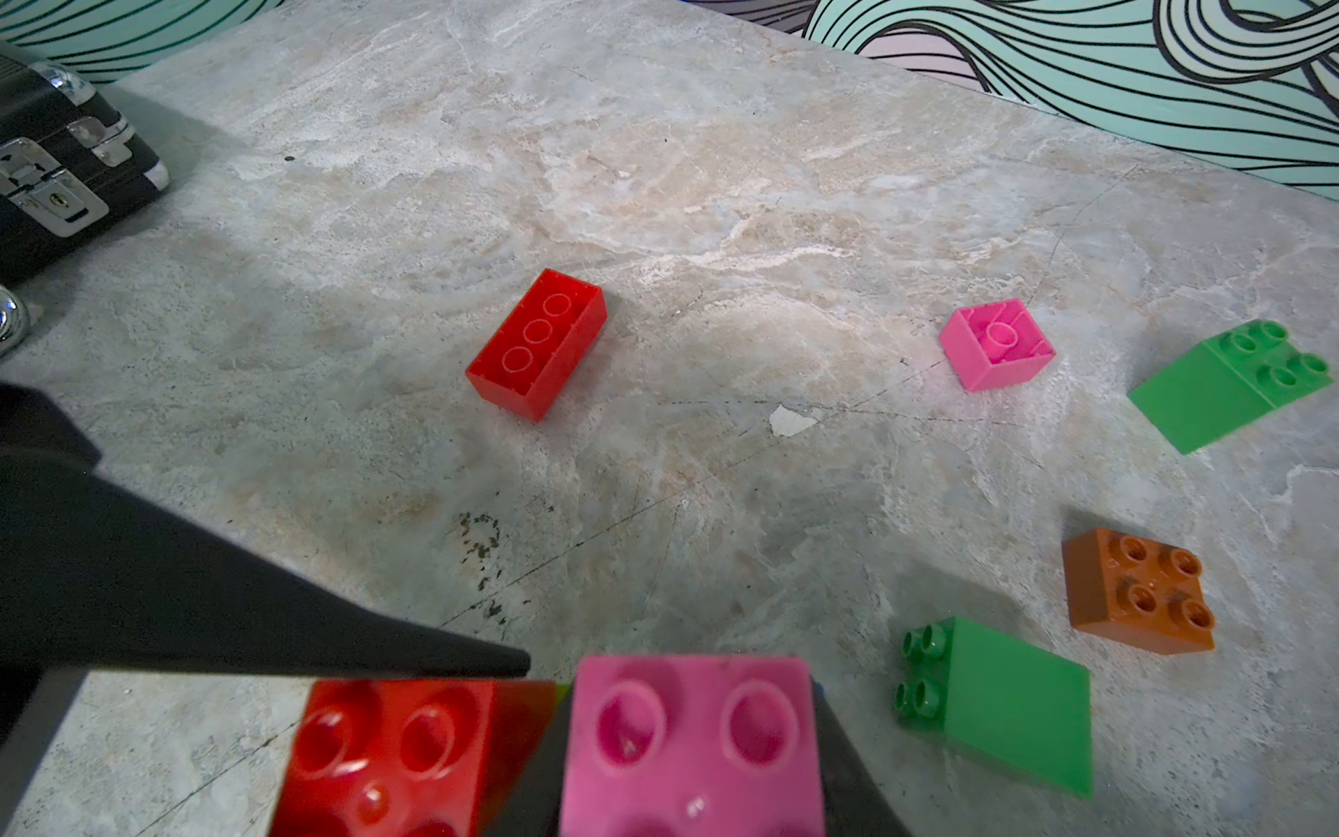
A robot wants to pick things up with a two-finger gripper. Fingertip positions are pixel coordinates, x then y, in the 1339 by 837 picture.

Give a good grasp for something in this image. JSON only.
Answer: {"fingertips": [[962, 804], [973, 612]]}

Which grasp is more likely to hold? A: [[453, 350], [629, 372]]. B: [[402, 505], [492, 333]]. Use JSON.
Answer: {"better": "A", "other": "slips"}

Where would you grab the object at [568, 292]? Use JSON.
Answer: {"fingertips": [[492, 310], [616, 383]]}

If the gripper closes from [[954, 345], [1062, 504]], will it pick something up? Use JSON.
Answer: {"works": false, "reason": "finger_hits_object"}

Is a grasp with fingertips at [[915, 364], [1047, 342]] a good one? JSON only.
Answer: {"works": true}

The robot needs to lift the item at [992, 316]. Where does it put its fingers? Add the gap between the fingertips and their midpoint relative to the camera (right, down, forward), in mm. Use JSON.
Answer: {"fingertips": [[931, 296], [1048, 425]], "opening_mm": 79, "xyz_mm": [146, -26, 228]}

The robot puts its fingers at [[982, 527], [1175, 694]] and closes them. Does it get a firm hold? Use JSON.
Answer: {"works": false, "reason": "slips"}

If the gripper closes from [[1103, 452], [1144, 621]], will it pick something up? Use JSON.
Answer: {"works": false, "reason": "finger_hits_object"}

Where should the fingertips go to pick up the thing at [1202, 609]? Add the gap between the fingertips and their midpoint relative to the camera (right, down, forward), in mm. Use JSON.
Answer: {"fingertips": [[1060, 522], [1189, 677]], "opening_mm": 57, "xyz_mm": [164, 63, 176]}

